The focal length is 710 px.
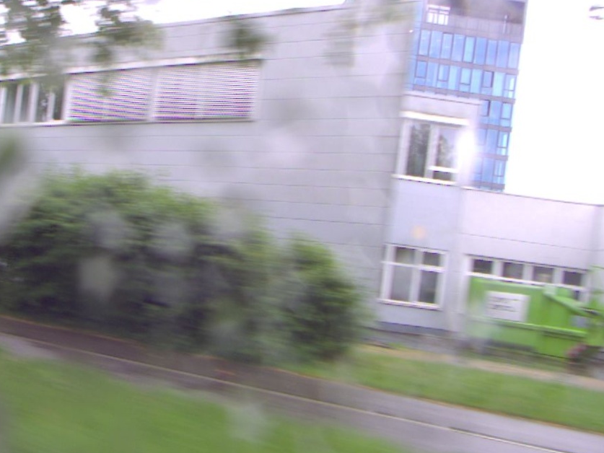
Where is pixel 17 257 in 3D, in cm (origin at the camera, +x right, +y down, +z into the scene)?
(-664, 66, 1586)

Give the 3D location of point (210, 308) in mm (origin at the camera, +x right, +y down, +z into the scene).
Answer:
(-1713, 1456, 13089)

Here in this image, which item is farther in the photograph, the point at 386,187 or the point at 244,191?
the point at 244,191

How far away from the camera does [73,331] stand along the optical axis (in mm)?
14305

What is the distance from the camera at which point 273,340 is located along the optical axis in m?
12.3

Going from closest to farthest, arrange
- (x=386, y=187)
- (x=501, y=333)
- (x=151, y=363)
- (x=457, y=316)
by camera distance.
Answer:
(x=151, y=363) → (x=386, y=187) → (x=501, y=333) → (x=457, y=316)

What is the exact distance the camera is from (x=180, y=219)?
46.6 feet

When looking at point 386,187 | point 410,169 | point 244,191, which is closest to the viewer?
point 386,187

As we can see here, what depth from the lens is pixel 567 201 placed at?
1199 inches

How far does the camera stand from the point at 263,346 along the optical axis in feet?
40.6

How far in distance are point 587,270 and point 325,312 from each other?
1952 centimetres

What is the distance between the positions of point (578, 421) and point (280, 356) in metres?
4.69

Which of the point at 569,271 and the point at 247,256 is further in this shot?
the point at 569,271

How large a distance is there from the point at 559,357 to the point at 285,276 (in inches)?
567

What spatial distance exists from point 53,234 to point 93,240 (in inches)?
44.0

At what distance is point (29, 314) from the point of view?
1541 cm

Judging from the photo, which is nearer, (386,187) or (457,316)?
(386,187)

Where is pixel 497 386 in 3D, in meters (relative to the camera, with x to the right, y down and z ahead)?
(3.38, 2.74, 13.11)

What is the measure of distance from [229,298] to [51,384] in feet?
19.2

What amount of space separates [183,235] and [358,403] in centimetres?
523

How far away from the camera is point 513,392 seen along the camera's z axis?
41.7ft

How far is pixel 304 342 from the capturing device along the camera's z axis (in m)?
13.7

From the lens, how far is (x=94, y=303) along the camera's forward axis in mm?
14634
